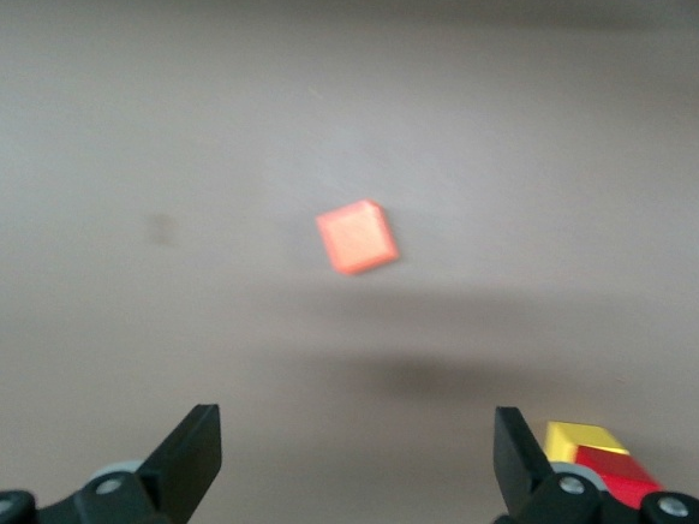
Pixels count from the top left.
Homework: in the wrist camera image, how far above or below the gripper axis is the red block near (x=628, y=482)? In centimeters, please. A rough figure will do. Just the number. Use signs: + is down.
+13
Is the red block near (x=628, y=482) leftward or rightward of the gripper?
right
Before grasping the yellow cube, should you move the gripper right? (Y/N)
Y
How far should the end effector advance along its axis to be level with the red block near (x=628, y=482)? In centimeters, please. A rough figure will do. Just the number.
16
Looking through the gripper camera, what's the vertical distance between the gripper's aim line and the yellow cube? In centimeters, please. A rough figure will do. Just the number. Positive means down.
+13
Forward distance along the gripper's pointing direction, fingertips to the yellow cube? In centimeters, please. A rough figure will do. Just the number.
23
